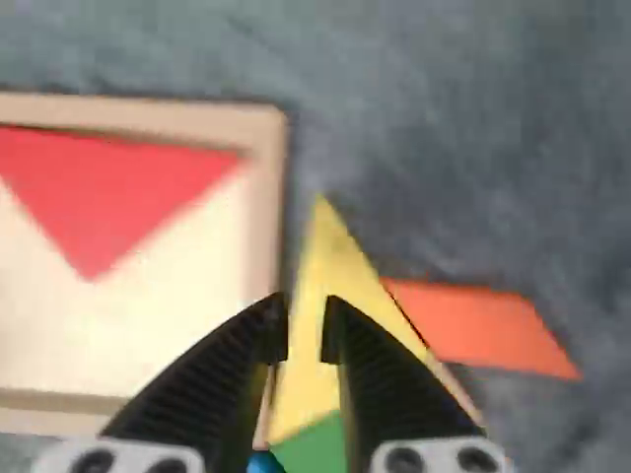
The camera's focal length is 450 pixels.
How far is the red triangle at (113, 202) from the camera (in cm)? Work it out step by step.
Real span ≈ 4.7 cm
Edges: (106, 270), (120, 141)
Span in the image = √((120 - 106)² + (270 - 141)²) = 130 px
Depth = focal length × real span / span in the image = 450 × 4.7 / 130 = 16.3 cm
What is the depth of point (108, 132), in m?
0.16
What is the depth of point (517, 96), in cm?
14.5
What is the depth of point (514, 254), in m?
0.16
